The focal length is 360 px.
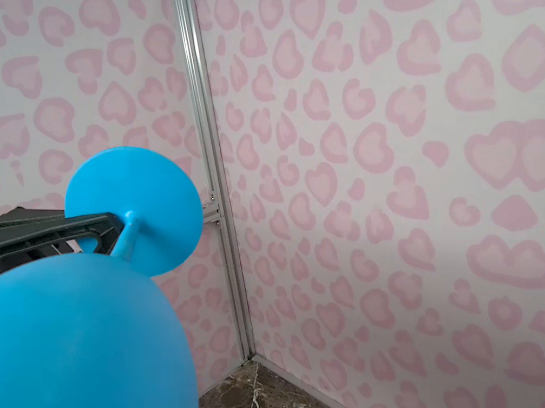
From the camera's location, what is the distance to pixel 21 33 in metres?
0.620

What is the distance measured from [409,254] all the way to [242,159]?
405mm

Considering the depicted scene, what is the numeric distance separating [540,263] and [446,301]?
0.136 meters

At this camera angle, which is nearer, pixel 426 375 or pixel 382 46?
pixel 382 46

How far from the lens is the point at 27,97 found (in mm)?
628

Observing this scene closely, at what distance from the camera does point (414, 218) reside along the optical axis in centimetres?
56.0

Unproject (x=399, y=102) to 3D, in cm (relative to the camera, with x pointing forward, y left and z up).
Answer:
(53.9, -18.0, 13.2)

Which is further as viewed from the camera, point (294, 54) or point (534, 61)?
point (294, 54)

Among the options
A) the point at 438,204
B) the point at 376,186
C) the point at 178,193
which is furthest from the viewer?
the point at 376,186

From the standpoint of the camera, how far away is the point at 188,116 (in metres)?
0.831

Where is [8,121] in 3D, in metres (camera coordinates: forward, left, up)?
(0.612, 0.443, 0.128)

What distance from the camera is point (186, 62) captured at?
814mm

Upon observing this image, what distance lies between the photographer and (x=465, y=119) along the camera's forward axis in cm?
48.3

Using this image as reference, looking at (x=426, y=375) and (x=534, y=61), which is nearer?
(x=534, y=61)

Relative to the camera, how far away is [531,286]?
464mm

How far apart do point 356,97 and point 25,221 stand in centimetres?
49.6

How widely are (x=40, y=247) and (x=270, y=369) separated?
0.802m

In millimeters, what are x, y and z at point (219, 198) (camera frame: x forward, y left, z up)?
(870, 128, 8)

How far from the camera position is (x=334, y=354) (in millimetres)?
754

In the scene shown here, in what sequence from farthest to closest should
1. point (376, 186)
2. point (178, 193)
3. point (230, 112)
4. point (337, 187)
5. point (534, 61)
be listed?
point (230, 112)
point (337, 187)
point (376, 186)
point (534, 61)
point (178, 193)

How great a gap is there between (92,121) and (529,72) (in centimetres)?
68.4

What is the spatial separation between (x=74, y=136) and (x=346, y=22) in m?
0.507

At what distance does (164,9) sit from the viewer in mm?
779
